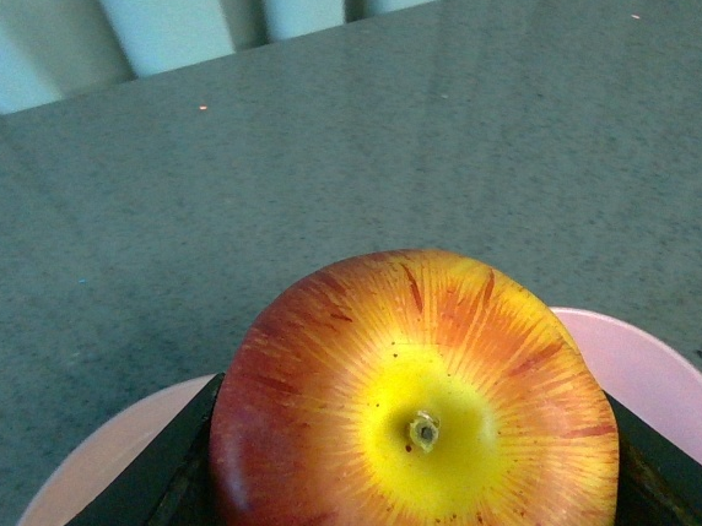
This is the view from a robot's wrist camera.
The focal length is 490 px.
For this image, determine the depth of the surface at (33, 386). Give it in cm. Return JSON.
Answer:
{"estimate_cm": 27.0}
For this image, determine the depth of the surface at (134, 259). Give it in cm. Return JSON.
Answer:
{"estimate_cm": 32.0}
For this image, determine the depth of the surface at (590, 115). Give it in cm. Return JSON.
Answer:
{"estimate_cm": 39.7}
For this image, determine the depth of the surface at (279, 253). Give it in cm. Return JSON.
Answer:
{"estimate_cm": 32.3}
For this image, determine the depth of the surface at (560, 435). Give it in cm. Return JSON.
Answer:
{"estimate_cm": 7.0}
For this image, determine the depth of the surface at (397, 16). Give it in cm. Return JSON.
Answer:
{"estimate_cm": 47.4}
